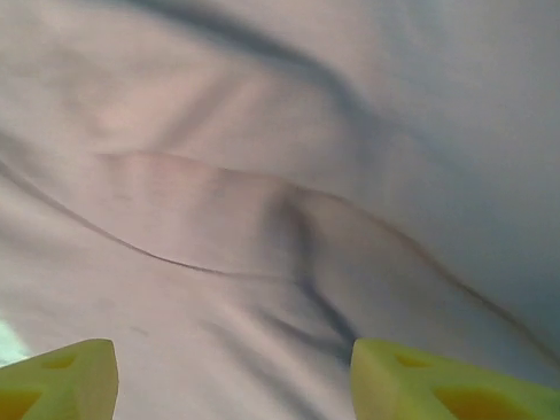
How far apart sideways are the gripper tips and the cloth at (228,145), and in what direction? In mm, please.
1mm to the left
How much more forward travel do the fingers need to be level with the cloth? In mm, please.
roughly 106mm
